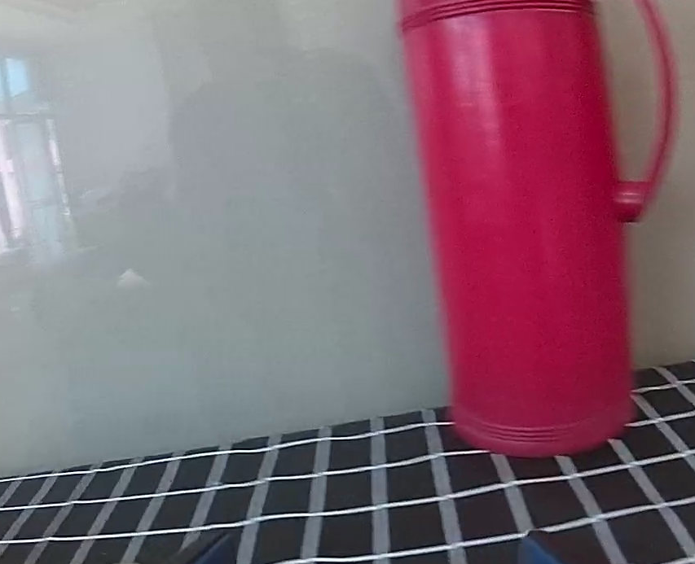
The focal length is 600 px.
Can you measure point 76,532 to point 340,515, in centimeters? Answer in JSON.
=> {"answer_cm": 18.7}
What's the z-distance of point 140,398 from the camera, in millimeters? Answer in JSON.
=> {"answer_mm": 487}
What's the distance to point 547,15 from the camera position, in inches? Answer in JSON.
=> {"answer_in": 12.2}
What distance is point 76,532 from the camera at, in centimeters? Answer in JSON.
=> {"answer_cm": 35.9}
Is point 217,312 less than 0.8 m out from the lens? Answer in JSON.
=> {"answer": true}
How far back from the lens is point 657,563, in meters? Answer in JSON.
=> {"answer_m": 0.238}
